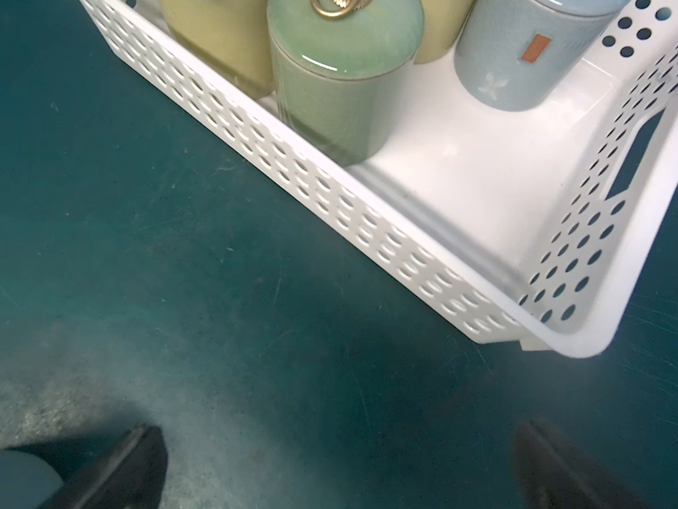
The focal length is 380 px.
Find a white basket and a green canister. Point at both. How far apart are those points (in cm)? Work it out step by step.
White basket: pixel (484, 208), depth ~ 26.4 cm
Green canister: pixel (345, 7), depth ~ 18.1 cm
Offset in the image plane ~ 13.0 cm
Depth offset = 26.4 - 18.1 = 8.3 cm
Total distance = sqrt(offset in the image plane**2 + depth offset**2) = sqrt(13.0**2 + 8.3**2) = 15.4 cm
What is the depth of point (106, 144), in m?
0.25
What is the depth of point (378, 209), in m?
0.17
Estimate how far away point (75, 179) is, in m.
0.24
